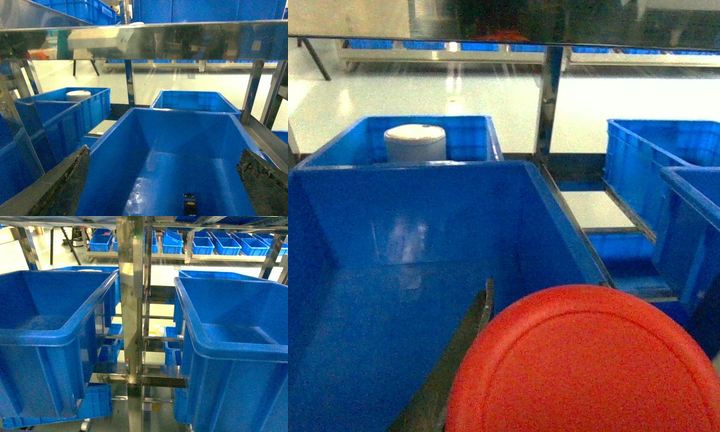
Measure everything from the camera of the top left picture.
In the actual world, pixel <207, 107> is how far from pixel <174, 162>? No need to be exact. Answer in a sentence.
Pixel <207, 107> and pixel <174, 162> sit about 51 cm from each other.
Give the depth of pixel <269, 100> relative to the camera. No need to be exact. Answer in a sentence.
The range from the camera to pixel <269, 100> is 90 cm.
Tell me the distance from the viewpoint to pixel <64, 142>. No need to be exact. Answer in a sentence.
The camera is separated from pixel <64, 142> by 63 cm.
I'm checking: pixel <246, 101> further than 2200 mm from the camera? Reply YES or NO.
NO
